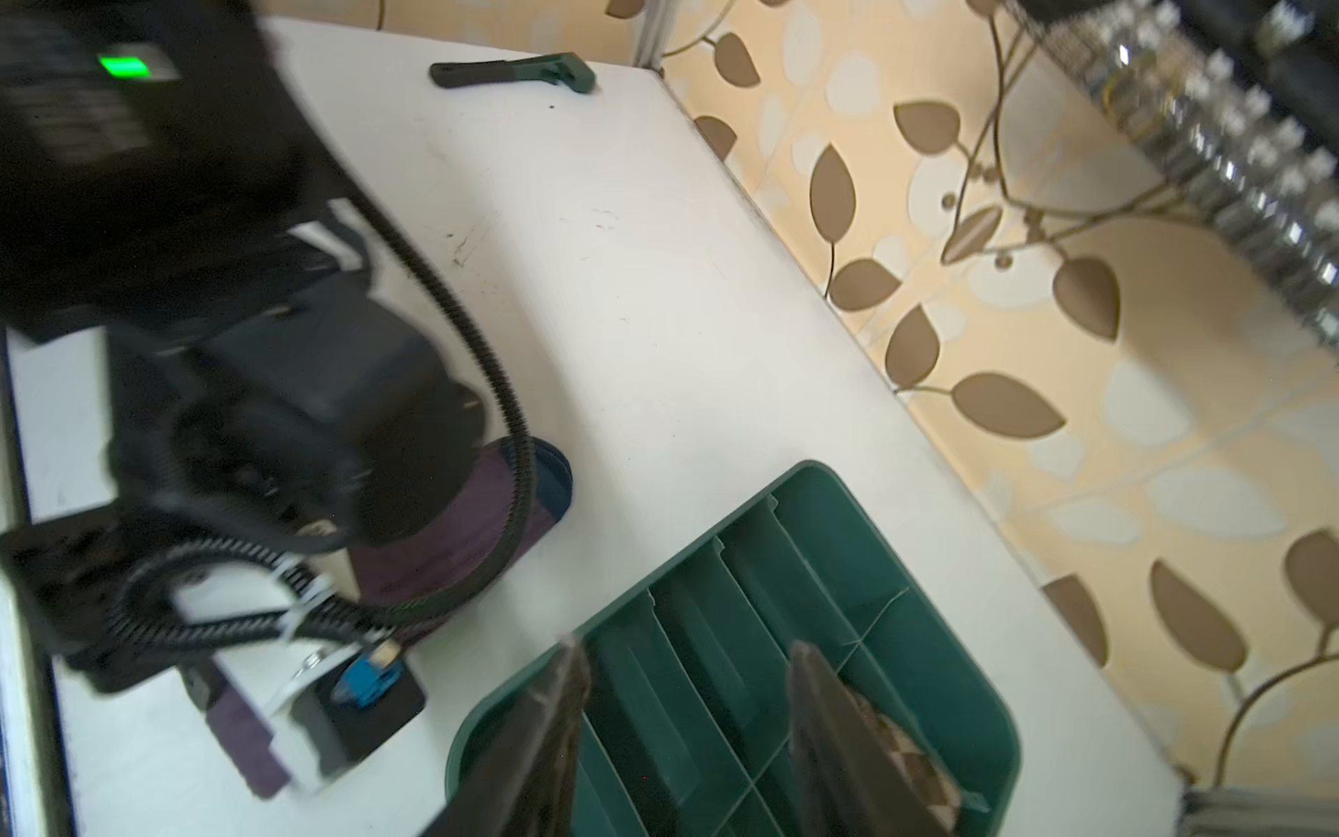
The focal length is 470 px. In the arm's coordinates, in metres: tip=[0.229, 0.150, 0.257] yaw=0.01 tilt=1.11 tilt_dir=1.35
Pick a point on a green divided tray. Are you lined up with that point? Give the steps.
Green divided tray: at (792, 573)
Going straight down, the gripper lands at: (505, 721)
Offset right in the image ≈ 0.184 m
Offset up in the image ≈ 0.089 m
Image right, in the arm's axes = (cos(yaw), sin(yaw)) = (cos(0.01), sin(0.01)) = (1.000, 0.010)
Image up, in the arm's axes = (-sin(yaw), cos(yaw)) = (-0.010, 1.000)
Move = offset right × image right + offset up × image up = 0.184 × (1.000, 0.010) + 0.089 × (-0.010, 1.000) = (0.183, 0.091) m
Target = tip + move = (0.229, 0.150) + (0.183, 0.091) = (0.412, 0.241) m
Length of the move = √(0.183² + 0.091²) = 0.204 m
Lined up (within 0.02 m)? 0.204 ≥ 0.02, so no
